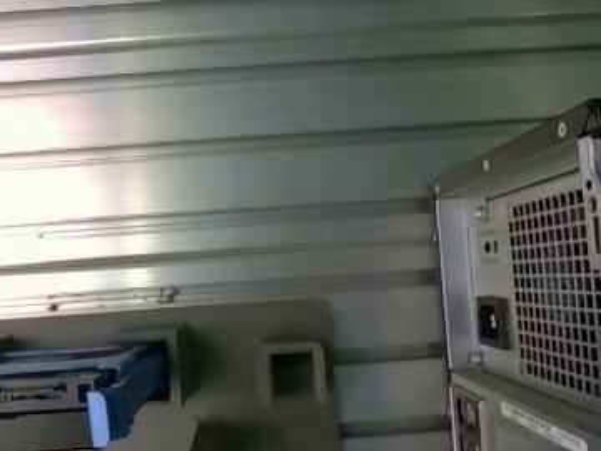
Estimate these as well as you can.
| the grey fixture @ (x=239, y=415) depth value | 34.9 centimeters |
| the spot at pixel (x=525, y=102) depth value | 38.1 centimeters |
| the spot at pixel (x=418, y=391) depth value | 36.3 centimeters |
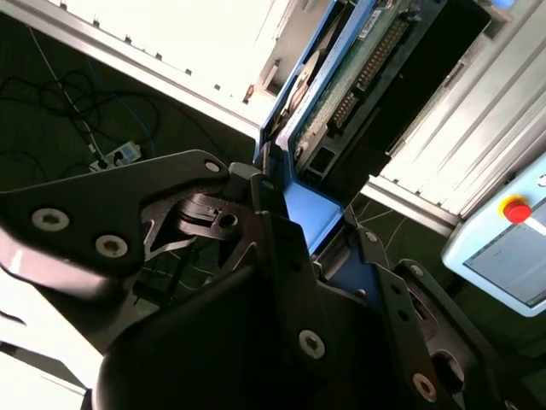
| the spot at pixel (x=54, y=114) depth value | 132.8 centimeters |
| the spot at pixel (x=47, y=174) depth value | 145.4 centimeters |
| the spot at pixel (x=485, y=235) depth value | 48.3 centimeters |
